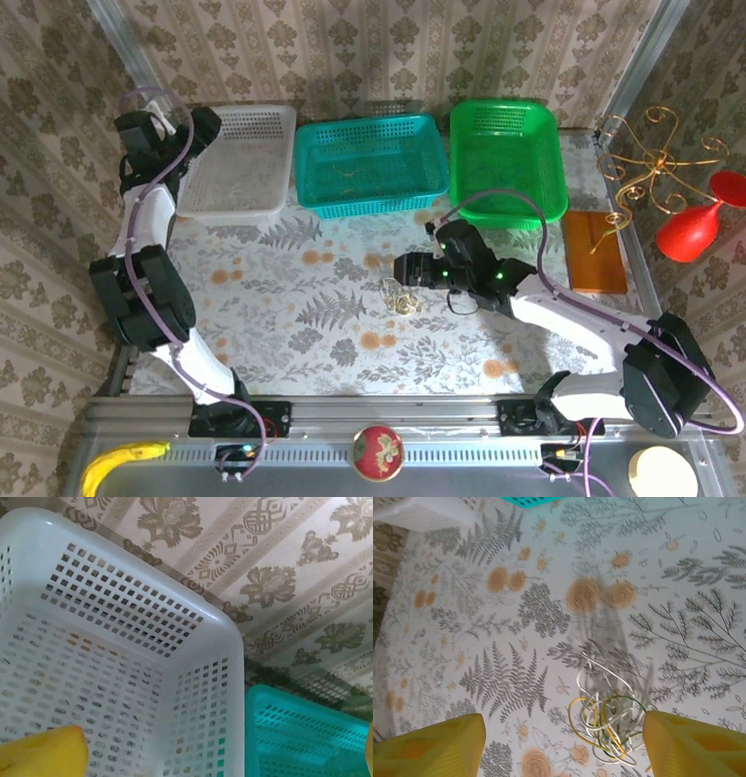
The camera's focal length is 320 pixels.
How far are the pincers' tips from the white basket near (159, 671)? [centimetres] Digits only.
32.4

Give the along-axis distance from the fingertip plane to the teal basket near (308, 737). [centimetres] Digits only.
28.3

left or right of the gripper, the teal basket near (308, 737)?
right

